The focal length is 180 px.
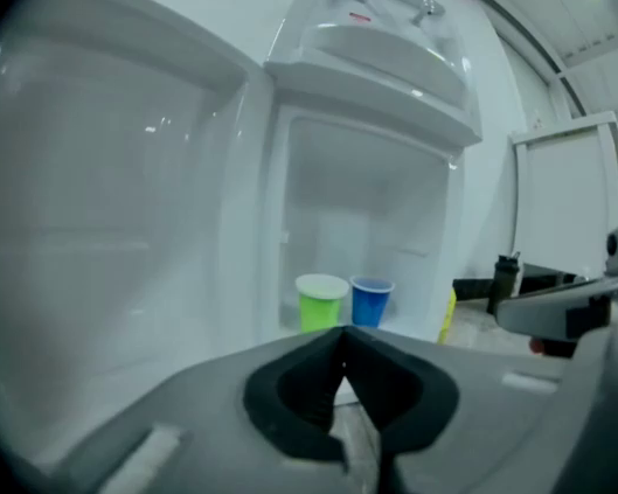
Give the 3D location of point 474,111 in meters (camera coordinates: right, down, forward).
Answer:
(0.217, -0.186, 0.137)

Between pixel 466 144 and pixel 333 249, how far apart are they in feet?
0.943

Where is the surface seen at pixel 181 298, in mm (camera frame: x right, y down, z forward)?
(-111, 45, 138)

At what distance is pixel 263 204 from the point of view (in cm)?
16.7

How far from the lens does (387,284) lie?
0.843 feet

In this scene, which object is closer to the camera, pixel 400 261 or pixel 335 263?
pixel 400 261

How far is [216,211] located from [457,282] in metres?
0.674

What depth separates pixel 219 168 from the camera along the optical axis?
13.0 cm

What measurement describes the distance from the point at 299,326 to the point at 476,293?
0.652 metres

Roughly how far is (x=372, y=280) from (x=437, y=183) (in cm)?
18.1

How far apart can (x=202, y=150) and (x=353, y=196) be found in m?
0.269

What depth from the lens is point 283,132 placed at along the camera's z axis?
16.3cm

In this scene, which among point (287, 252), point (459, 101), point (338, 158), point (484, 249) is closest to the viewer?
point (459, 101)

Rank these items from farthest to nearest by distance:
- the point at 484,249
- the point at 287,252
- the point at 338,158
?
the point at 484,249 > the point at 287,252 > the point at 338,158

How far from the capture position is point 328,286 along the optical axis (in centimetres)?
23.6

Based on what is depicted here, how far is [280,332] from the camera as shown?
234 millimetres

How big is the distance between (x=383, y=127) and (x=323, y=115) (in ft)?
0.245

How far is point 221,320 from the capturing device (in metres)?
0.146

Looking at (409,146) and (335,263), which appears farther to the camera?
(335,263)

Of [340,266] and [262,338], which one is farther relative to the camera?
[340,266]

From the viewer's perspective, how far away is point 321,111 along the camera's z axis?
165mm

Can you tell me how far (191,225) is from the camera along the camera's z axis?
13.2 centimetres

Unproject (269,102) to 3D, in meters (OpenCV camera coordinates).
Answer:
(-0.043, -0.139, 0.142)
